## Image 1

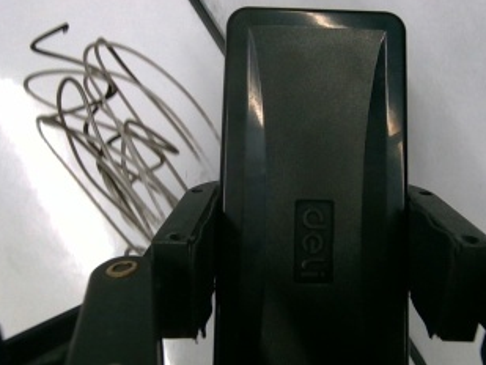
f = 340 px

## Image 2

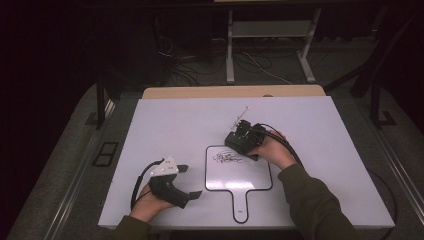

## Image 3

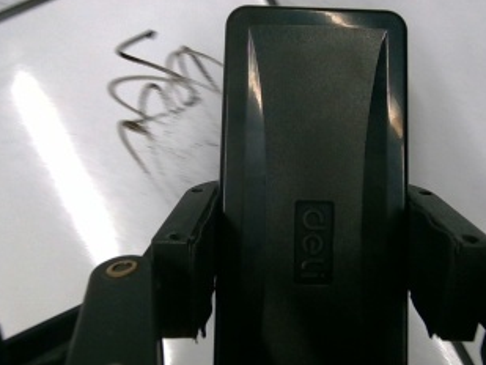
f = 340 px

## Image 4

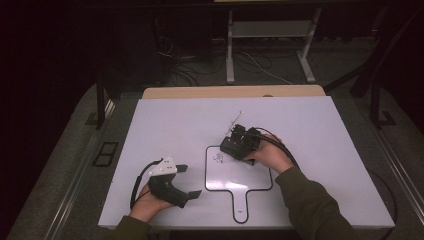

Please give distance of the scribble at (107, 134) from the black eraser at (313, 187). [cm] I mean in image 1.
approximately 7.6 cm
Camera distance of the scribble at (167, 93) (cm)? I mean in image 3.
approximately 12.0 cm
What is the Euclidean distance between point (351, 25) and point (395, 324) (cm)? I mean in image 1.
approximately 7.0 cm
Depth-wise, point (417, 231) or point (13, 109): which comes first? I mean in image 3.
point (417, 231)
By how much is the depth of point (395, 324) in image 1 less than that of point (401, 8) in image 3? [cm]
5.2 cm
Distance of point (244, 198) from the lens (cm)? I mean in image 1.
approximately 7.9 cm
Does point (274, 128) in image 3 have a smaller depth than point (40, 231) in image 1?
yes
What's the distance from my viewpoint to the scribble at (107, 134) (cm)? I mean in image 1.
approximately 11.9 cm
